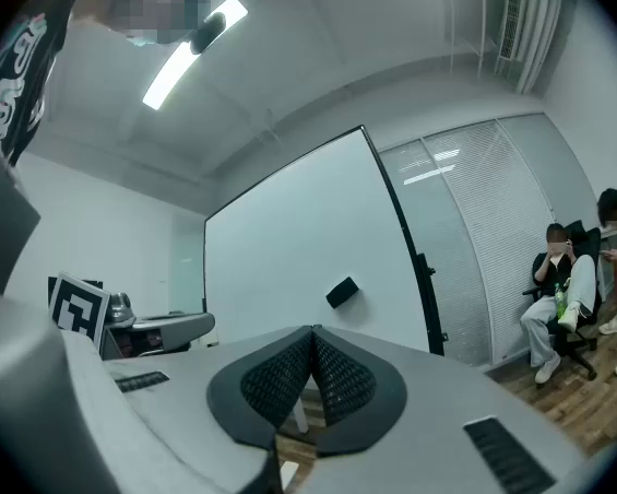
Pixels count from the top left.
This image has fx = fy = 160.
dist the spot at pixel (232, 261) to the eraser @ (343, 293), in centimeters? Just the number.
64.4
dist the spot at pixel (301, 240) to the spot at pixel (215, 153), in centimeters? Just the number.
263.4
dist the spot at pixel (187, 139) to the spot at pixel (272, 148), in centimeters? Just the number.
132.1
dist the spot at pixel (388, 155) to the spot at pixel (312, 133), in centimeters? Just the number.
112.0
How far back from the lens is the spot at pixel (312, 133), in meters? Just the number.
2.048
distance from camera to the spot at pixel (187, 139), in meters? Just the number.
1.847
